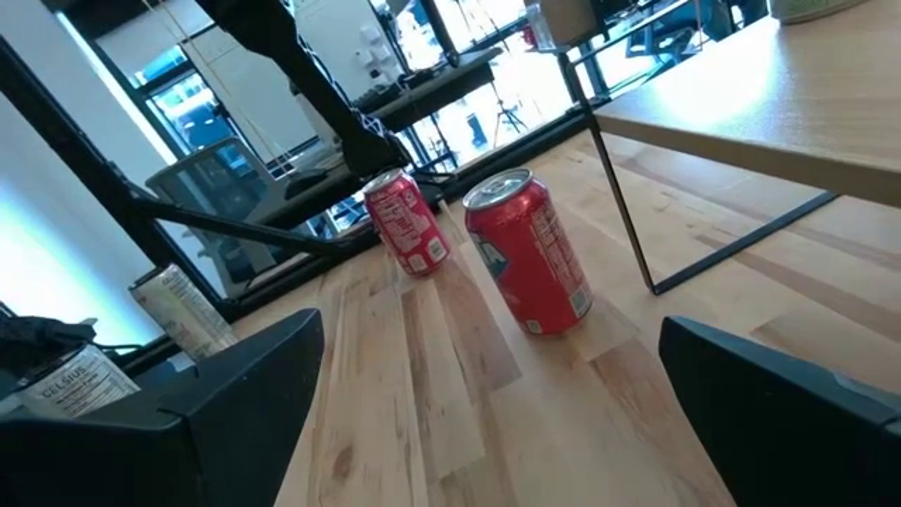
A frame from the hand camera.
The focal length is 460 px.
Input: In the eye-in-hand camera, how far vertically is the silver can at column 79, row 382 from the gripper's approach line? [inches]
Output: 6.4 inches down
Input: How far is the silver can at column 79, row 382 displaced sideways from the gripper fingers? [inches]
Output: 12.2 inches left
Input: how much left or right till im lined up with the red Coca-Cola can at column 401, row 216
[inches]
Output: 3.1 inches left
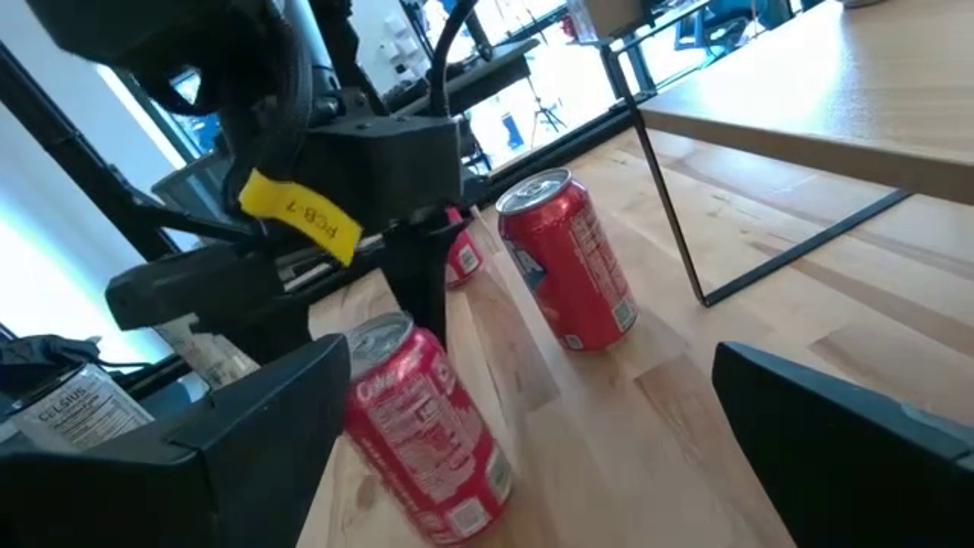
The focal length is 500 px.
Input: How far is the red Coca-Cola can at column 464, row 259 displaced sideways from the gripper fingers? [inches]
Output: 1.9 inches left
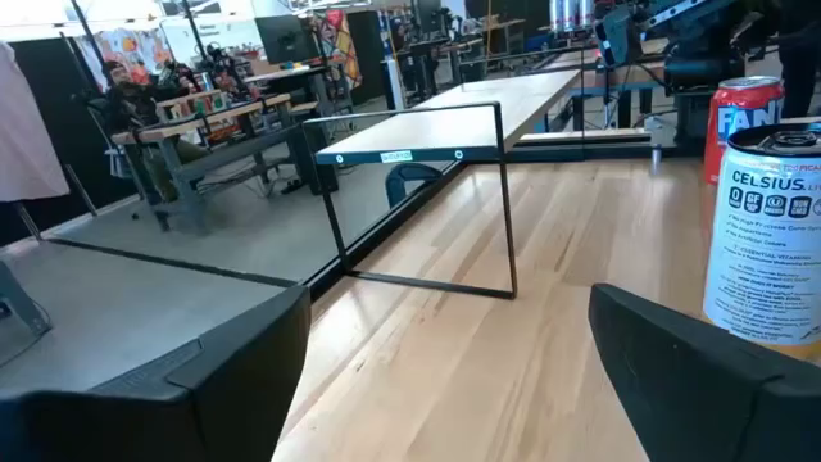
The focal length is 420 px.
Input: How far is the slim can at column 762, row 295 displaced sideways from the gripper fingers? [inches]
Output: 7.2 inches right
